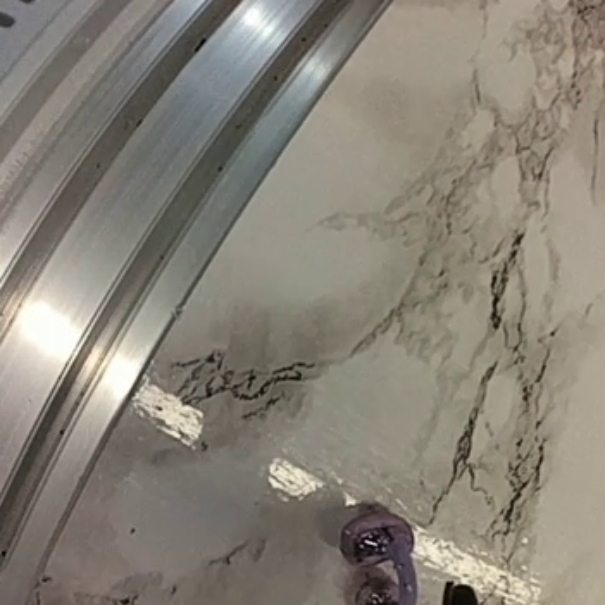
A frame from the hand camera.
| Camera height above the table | 15.2 cm. |
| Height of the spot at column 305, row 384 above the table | 0.0 cm. |
